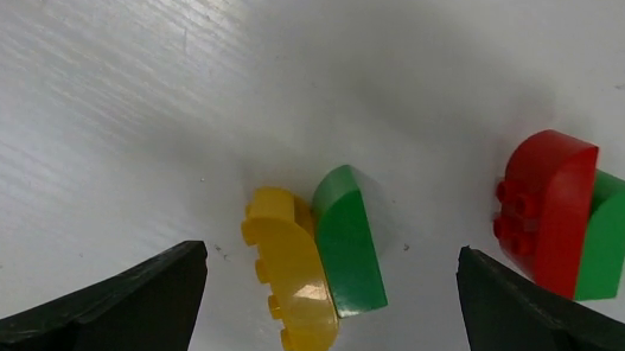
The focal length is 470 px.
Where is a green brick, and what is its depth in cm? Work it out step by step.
Position in the image: (614, 195)
Edges: (594, 299), (618, 179)
Apparent span = sqrt((618 - 594)**2 + (299 - 179)**2) = 122 px
Real span ~ 4.8 cm
Depth = focal length * real span / apparent span = 470 * 4.8 / 122 = 18.5 cm
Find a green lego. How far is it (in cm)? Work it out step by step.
Position in the image: (343, 233)
Edges: (328, 175), (361, 312)
Apparent span = sqrt((361 - 328)**2 + (312 - 175)**2) = 141 px
Real span ~ 5.3 cm
Depth = focal length * real span / apparent span = 470 * 5.3 / 141 = 17.7 cm
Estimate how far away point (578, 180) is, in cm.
16.7
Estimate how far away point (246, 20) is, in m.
0.162
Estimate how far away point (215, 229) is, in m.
0.186
